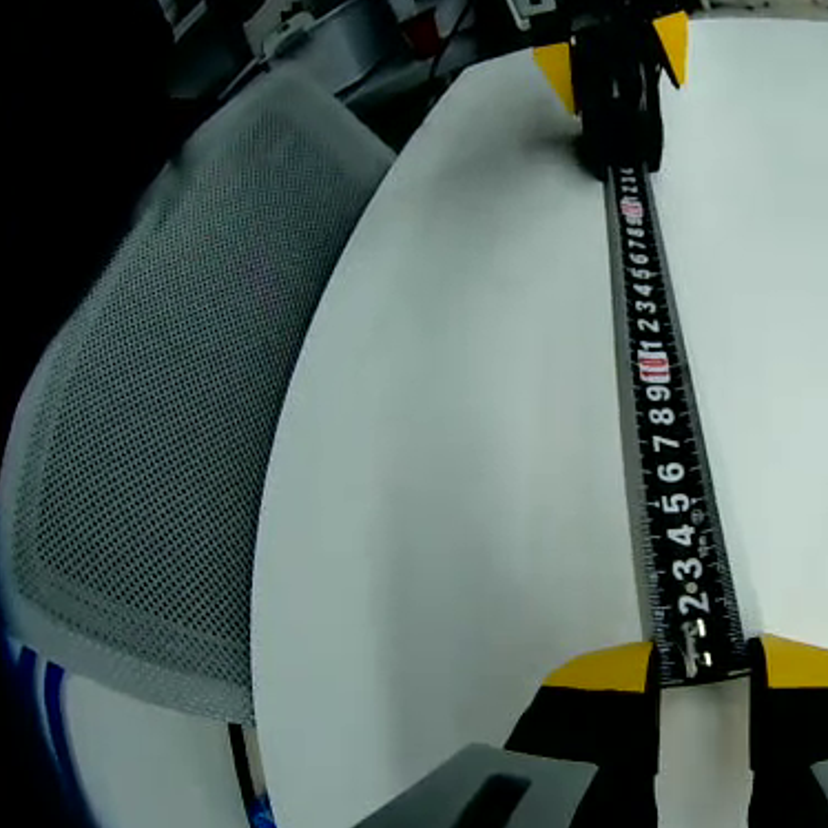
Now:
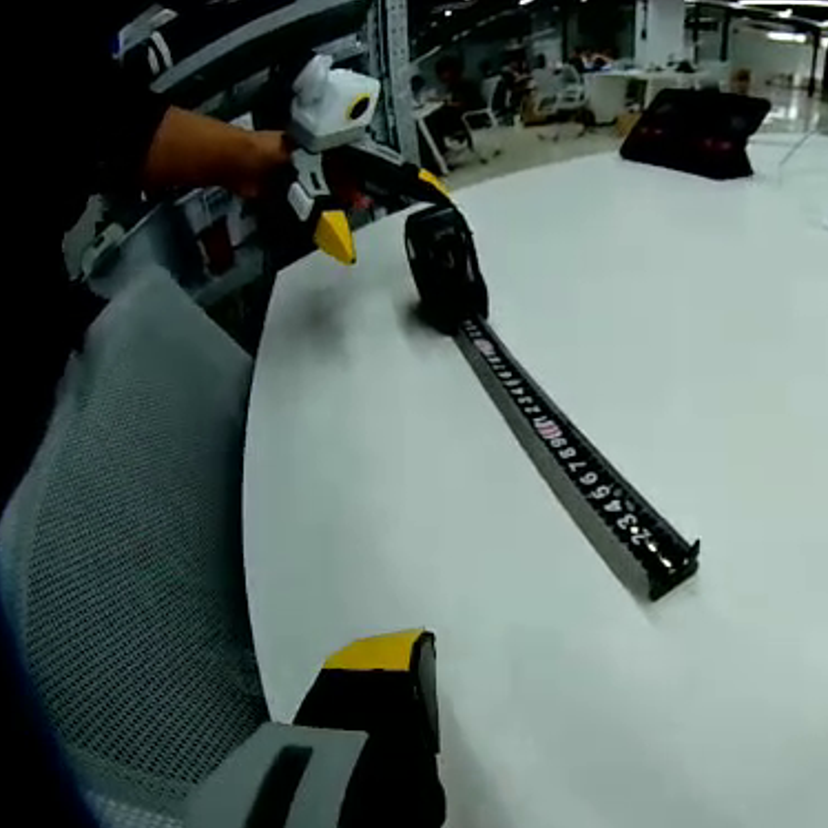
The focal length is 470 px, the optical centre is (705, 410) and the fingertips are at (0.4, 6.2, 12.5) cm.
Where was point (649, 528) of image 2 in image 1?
[711, 596]
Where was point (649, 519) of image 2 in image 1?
[718, 581]
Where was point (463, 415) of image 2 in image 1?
[576, 288]
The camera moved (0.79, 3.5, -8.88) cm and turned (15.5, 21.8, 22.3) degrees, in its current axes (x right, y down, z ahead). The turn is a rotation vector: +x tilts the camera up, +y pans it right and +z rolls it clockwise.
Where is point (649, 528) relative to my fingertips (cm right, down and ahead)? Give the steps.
Same point in image 1: (711, 596)
Lens distortion: small
With the camera's turn undone = (711, 596) rotated by (-15.5, -21.8, -22.3) degrees = (631, 793)
Disparity in y = 793 - 528 = 265 px
Pixels from centre = 793 - 410 = 383 px
Depth = (focal length × move down - pixels from centre × move ahead) / disparity = (470 × 3.5 - 383 × (-8.88)) / 265 = (1645 - (-3401.04)) / 265 = 5046.04 / 265 = 19.0 cm
Right of the camera = (x - centre x) × depth / focal length = (649 - 705) × 19.0 / 470 = -2.3 cm
Down from the camera = (y - centre y) × depth / focal length = (528 - 410) × 19.0 / 470 = 4.8 cm
From the fingertips = (right, down, depth) - fingertips = (-2.3, 4.8, 19.0) - (0.4, 6.2, 12.5) = (-2.7, -1.4, 6.5) cm
Between the fingers? no
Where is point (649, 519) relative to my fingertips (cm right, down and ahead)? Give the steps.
Same point in image 1: (718, 581)
Lens distortion: small
With the camera's turn undone = (718, 581) rotated by (-15.5, -21.8, -22.3) degrees = (631, 769)
Disparity in y = 769 - 519 = 250 px
Pixels from centre = 769 - 410 = 359 px
Depth = (focal length × move down - pixels from centre × move ahead) / disparity = (470 × 3.5 - 359 × (-8.88)) / 250 = (1645 - (-3187.92)) / 250 = 4832.92 / 250 = 19.3 cm
Right of the camera ≈ -2.4 cm
Down from the camera ≈ 4.6 cm
From the fingertips = (right, down, depth) - fingertips = (-2.4, 4.6, 19.3) - (0.4, 6.2, 12.5) = (-2.8, -1.6, 6.8) cm
Between the fingers? no
